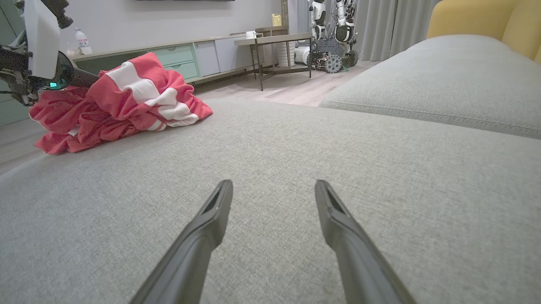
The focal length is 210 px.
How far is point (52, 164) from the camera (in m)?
0.264
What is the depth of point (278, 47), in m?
3.106
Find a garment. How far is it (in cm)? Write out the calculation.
Location: (140, 99)
Edges: (110, 70), (125, 136)
Apparent size = sqrt((125 - 110)^2 + (136 - 70)^2) = 68 px
Real size: about 9.2 cm
Distance = focal length * real size / apparent size = 210 * 9.2 / 68 = 28.4 cm
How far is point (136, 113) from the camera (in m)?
0.273
